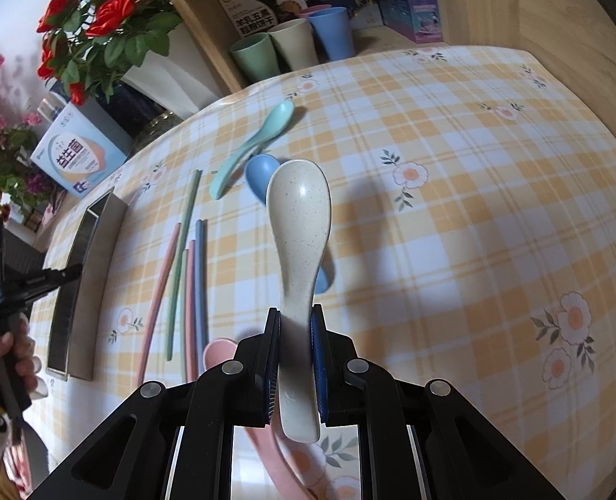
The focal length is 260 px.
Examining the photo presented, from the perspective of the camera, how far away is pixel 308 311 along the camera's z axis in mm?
114

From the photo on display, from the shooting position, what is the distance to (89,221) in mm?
336

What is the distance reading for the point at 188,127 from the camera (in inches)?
14.85

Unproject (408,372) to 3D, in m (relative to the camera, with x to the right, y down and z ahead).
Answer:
(0.061, 0.074, 0.140)

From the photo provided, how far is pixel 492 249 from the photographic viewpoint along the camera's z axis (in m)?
0.156

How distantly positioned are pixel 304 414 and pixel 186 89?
475 mm

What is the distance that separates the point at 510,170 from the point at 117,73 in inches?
20.69

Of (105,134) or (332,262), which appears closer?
(332,262)

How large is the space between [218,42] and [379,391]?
0.464 m

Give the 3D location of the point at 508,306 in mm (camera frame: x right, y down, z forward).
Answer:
(132, 36, 135)

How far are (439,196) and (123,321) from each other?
1.098 ft

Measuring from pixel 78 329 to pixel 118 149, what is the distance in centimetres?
48.7

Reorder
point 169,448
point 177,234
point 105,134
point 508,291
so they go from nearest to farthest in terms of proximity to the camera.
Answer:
point 169,448 < point 508,291 < point 177,234 < point 105,134

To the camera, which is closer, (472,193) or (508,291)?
(508,291)

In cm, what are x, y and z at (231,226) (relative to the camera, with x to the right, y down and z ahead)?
(-7.2, -2.3, 24.2)

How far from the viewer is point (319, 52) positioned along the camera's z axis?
1.292 feet

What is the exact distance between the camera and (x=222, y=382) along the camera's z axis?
0.068 meters

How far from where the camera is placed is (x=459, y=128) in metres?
0.214

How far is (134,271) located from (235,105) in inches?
10.96

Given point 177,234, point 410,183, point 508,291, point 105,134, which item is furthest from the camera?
point 105,134

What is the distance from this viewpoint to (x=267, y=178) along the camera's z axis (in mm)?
235

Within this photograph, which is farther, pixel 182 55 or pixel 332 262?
pixel 182 55

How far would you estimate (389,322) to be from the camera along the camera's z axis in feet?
0.520
